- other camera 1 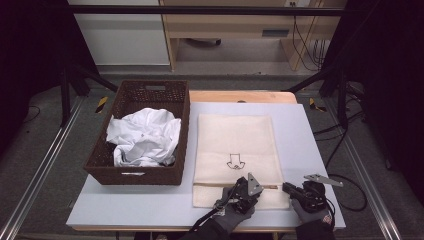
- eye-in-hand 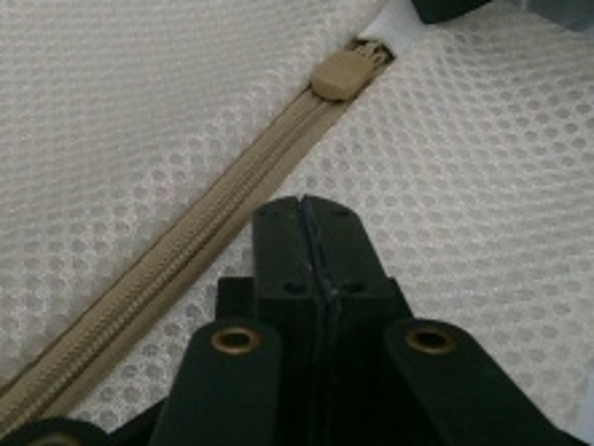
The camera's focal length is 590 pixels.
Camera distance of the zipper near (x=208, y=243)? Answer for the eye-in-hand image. 10.1 cm from the camera.
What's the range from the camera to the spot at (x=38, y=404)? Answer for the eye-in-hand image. I'd say 8.2 cm.
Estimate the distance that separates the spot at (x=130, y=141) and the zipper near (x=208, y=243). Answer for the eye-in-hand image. It comes to 3.6 cm.
